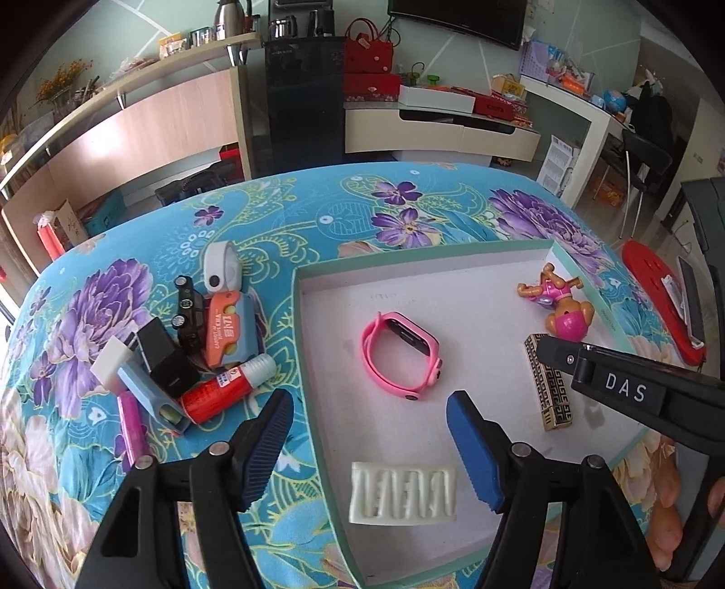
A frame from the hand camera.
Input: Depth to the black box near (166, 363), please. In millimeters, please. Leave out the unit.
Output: 155
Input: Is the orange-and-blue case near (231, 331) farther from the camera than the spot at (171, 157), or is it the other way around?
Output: spot at (171, 157)
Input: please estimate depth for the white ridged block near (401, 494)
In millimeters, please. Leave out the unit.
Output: 110
